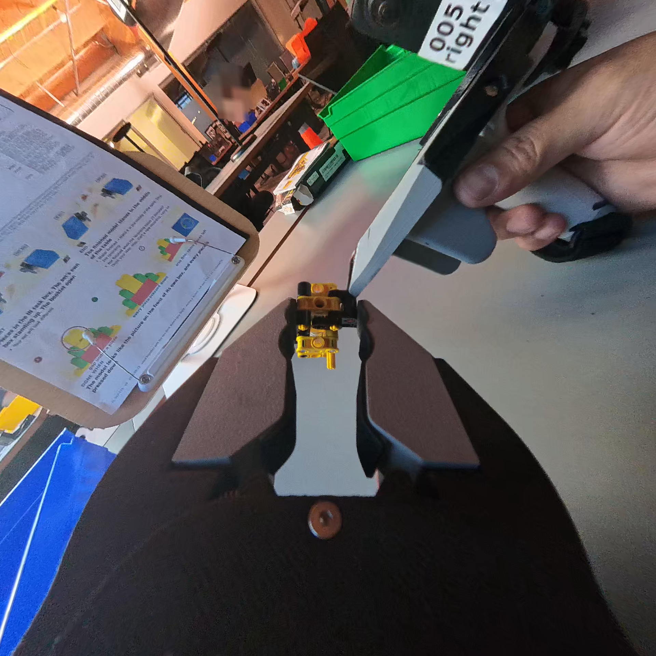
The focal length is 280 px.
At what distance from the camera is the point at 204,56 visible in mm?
4982

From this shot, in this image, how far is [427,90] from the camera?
0.358m

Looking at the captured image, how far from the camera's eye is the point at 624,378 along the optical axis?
134 millimetres

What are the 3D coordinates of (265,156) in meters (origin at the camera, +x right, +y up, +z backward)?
(-0.418, 1.143, -1.836)

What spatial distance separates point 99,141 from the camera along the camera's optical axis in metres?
0.386

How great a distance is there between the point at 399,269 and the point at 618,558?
233mm

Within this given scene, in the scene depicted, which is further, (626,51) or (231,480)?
(626,51)

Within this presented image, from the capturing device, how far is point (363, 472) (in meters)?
0.186

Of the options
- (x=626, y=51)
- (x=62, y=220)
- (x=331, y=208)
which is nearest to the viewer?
(x=626, y=51)

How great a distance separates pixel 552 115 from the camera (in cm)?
12.1

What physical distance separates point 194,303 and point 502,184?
14.13 inches

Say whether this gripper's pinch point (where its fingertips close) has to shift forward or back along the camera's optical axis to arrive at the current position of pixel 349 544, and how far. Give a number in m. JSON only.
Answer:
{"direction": "back", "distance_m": 0.106}

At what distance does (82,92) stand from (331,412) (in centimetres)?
771.6

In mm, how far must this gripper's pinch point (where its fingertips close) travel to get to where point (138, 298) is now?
321

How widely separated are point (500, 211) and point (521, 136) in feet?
0.136

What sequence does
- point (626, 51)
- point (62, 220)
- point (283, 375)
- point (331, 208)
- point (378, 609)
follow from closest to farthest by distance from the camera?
point (378, 609), point (283, 375), point (626, 51), point (62, 220), point (331, 208)

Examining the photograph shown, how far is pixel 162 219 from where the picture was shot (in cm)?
38.6

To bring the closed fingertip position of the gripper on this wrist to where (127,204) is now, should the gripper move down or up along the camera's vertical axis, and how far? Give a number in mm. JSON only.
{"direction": "up", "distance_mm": 154}

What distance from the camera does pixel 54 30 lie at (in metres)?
4.197

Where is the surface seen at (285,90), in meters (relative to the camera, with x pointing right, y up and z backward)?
(-0.621, 3.472, -4.016)

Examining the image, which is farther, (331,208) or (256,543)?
(331,208)

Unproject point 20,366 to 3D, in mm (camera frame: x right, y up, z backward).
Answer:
(-344, -43, -308)

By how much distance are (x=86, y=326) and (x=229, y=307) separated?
0.678 feet

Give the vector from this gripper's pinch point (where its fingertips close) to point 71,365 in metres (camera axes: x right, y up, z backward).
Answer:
(-0.301, -0.059, -0.170)

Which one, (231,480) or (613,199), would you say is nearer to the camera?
(231,480)

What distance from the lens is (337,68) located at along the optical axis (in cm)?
296.9

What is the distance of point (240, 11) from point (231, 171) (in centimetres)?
568.1
